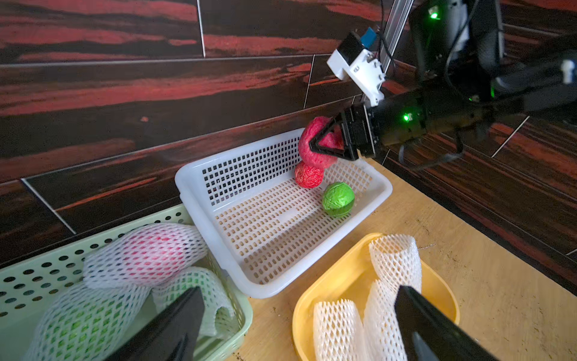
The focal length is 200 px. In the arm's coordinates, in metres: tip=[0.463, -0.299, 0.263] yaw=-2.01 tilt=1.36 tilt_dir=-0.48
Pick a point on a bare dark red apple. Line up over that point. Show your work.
Bare dark red apple: pixel (307, 153)
Going straight down, the gripper lands: below the image
Offset right in the image ≈ 0.030 m
Offset up in the image ≈ 0.226 m
Image right, in the arm's axes = (cos(yaw), sin(yaw)) = (cos(-2.01), sin(-2.01)) = (-0.425, -0.905)
Image up, in the arm's axes = (-sin(yaw), cos(yaw)) = (0.905, -0.425)
Move = offset right × image right + offset up × image up = 0.030 × (-0.425, -0.905) + 0.226 × (0.905, -0.425) = (0.192, -0.123) m
Goal = tip + move = (0.463, -0.299) + (0.192, -0.123) = (0.655, -0.422) m
Distance to move = √(0.192² + (-0.123)²) = 0.228 m
Lined up already (within 0.02 m)? 0.228 ≥ 0.02, so no
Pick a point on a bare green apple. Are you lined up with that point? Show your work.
Bare green apple: pixel (339, 200)
Going straight down, the gripper lands: below the image
Offset right in the image ≈ 0.117 m
Offset up in the image ≈ 0.254 m
Image right, in the arm's axes = (cos(yaw), sin(yaw)) = (cos(-2.01), sin(-2.01)) = (-0.425, -0.905)
Image up, in the arm's axes = (-sin(yaw), cos(yaw)) = (0.905, -0.425)
Move = offset right × image right + offset up × image up = 0.117 × (-0.425, -0.905) + 0.254 × (0.905, -0.425) = (0.180, -0.214) m
Goal = tip + move = (0.463, -0.299) + (0.180, -0.214) = (0.643, -0.513) m
Distance to move = √(0.180² + (-0.214)²) = 0.280 m
Lined up (within 0.02 m)? 0.280 ≥ 0.02, so no
